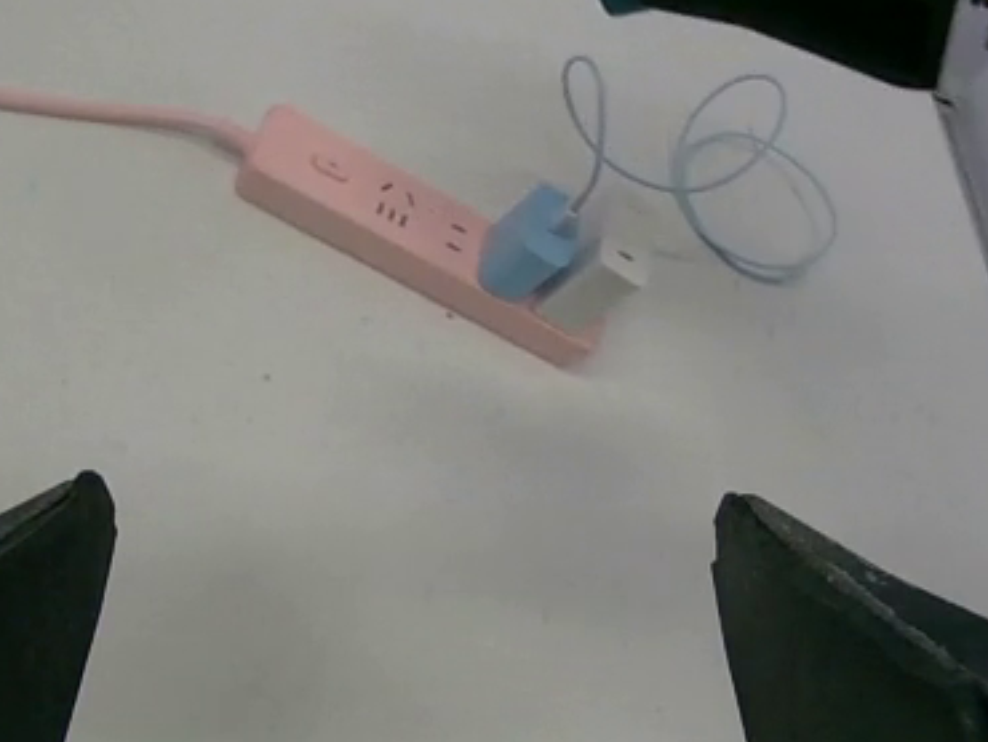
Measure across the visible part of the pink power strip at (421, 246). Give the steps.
Physical size ≈ 4.9 cm
Edges: (402, 282), (449, 198)
Apparent size = √((449 - 402)² + (282 - 198)²) = 96 px
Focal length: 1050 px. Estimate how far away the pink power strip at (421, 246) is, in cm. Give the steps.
Depth = focal length × physical size / apparent size = 1050 × 4.9 / 96 = 53.6 cm
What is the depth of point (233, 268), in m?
0.485
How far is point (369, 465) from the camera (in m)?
0.480
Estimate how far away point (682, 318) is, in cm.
62.5
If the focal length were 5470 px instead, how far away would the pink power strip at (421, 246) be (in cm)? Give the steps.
Depth = focal length × physical size / apparent size = 5470 × 4.9 / 96 = 279.2 cm
